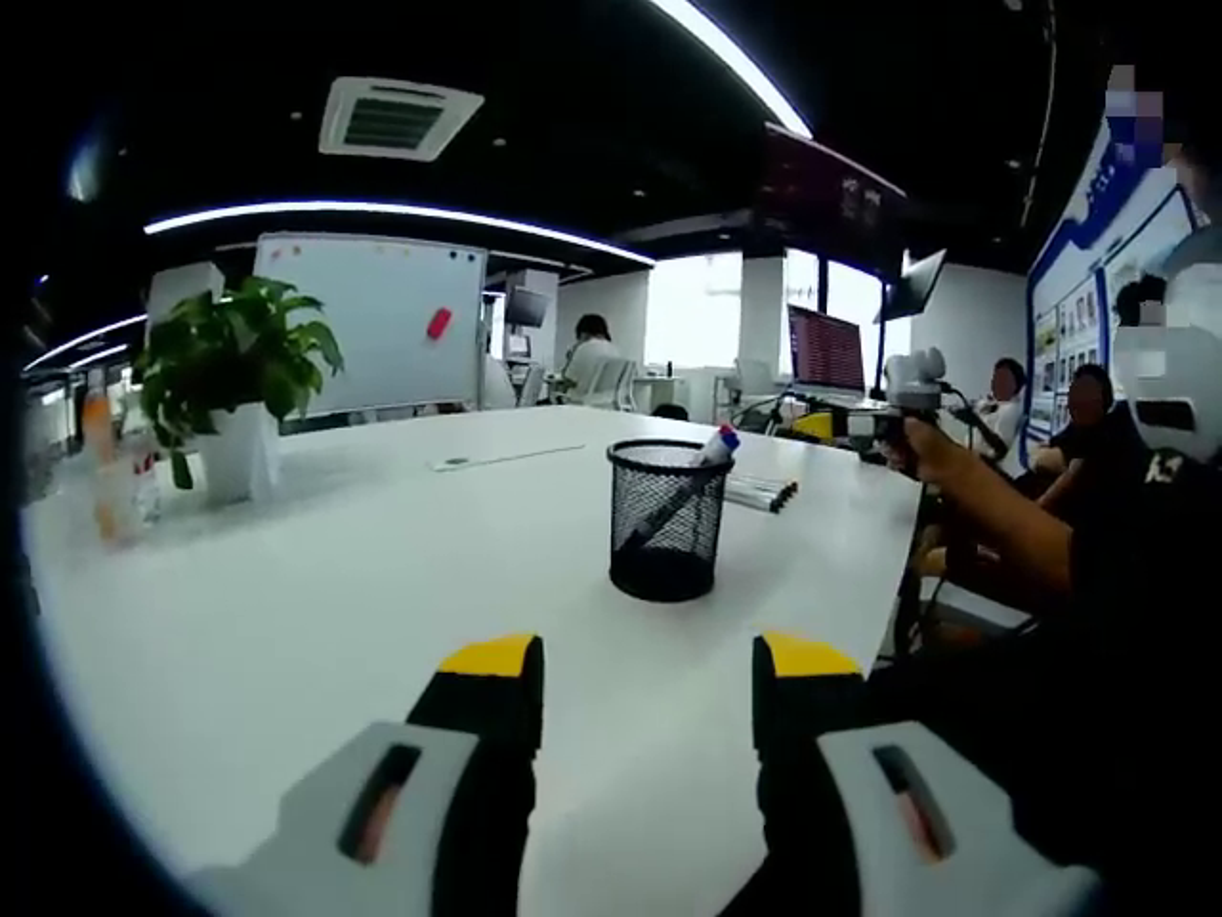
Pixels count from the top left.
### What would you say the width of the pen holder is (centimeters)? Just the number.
7.3

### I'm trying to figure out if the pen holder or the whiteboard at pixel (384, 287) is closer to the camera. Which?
pen holder

